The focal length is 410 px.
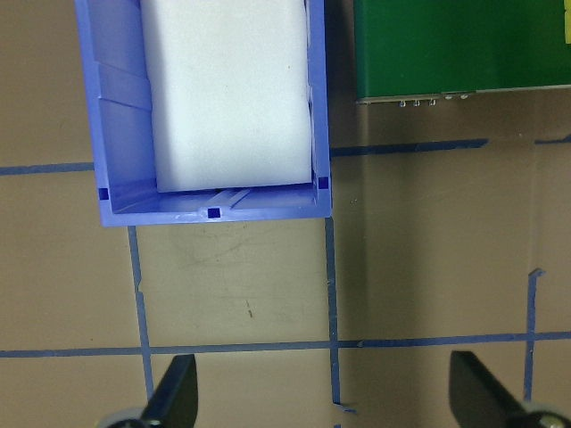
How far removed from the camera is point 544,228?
18.45 inches

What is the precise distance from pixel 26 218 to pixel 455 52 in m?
0.52

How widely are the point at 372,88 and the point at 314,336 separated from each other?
297 millimetres

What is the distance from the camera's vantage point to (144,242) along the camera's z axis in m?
0.50

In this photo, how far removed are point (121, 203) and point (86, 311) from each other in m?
0.22

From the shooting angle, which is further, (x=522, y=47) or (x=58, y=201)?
(x=58, y=201)

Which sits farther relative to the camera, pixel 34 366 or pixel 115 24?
pixel 34 366

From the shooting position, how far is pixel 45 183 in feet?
1.62

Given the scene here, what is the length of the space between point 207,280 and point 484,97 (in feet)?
1.24

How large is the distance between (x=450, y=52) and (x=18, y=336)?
60.6 centimetres

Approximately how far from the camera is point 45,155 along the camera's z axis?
48.8 centimetres

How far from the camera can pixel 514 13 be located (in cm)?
37.9

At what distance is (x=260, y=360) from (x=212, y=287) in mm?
111

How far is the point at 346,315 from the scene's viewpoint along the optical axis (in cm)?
50.0

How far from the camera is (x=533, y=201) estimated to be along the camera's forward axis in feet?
1.52

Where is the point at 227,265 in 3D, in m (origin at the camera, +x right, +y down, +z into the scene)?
(-0.075, 0.061, 0.498)

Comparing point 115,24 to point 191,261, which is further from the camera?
point 191,261

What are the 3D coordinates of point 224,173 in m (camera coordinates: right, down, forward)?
(-0.070, -0.044, 0.447)

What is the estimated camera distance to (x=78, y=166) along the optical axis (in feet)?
1.60

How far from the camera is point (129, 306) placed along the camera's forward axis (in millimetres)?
515

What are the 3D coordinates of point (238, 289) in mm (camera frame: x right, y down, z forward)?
(-62, 91, 502)
